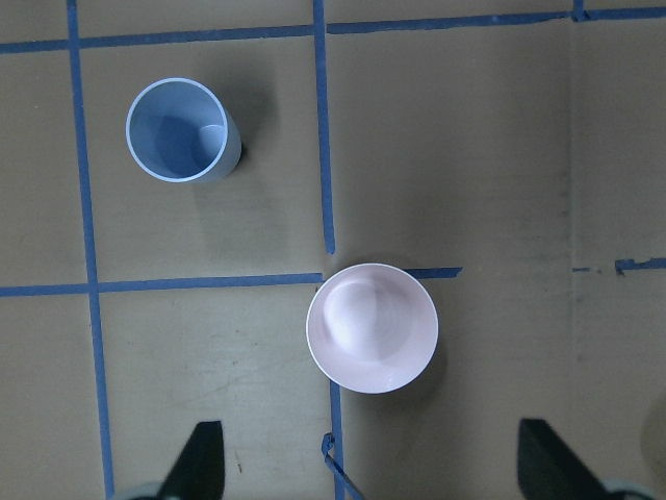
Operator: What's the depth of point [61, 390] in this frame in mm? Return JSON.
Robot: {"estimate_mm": 492}
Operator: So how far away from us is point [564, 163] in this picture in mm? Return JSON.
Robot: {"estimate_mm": 463}
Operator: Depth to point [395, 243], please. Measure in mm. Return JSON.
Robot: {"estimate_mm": 473}
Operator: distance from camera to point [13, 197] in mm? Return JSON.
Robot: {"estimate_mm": 477}
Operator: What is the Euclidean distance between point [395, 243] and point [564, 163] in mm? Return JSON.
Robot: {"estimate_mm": 179}
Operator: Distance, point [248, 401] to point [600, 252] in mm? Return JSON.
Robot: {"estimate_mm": 380}
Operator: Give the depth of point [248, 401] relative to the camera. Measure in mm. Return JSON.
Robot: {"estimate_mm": 489}
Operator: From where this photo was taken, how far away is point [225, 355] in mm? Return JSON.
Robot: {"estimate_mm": 486}
